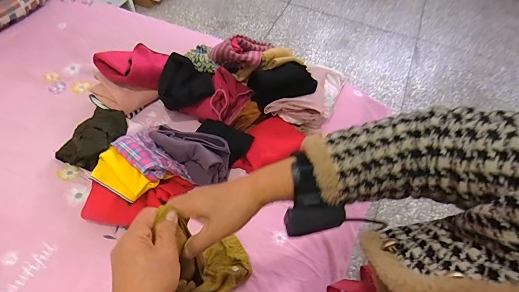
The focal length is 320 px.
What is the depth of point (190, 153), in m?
0.88
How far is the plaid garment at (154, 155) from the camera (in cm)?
91.3
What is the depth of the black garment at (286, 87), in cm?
106.9
